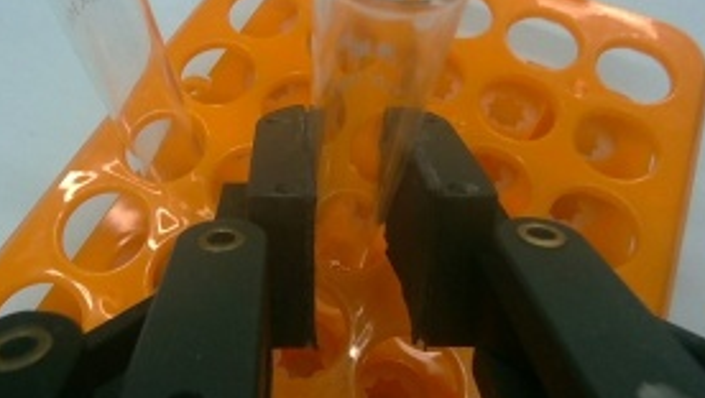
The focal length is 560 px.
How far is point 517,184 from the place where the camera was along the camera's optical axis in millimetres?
125

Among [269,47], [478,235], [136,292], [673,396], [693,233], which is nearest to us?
[673,396]

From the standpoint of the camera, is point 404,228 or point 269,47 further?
point 269,47

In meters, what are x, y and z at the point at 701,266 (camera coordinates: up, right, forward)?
(-0.019, 0.101, 0.171)

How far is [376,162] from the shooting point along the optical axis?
0.263 feet

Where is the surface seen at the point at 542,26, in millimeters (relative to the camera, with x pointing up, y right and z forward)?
(48, 52, 155)

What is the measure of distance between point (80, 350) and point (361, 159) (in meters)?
0.04

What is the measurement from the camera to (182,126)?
120 millimetres

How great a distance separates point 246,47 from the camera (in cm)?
13.5

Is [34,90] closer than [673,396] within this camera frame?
No

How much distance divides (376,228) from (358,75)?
36 mm

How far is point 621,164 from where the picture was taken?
0.13 meters

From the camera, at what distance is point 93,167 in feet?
0.39

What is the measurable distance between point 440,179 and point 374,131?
0.50 inches

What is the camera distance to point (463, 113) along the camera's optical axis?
130 mm

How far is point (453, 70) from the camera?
0.14 metres
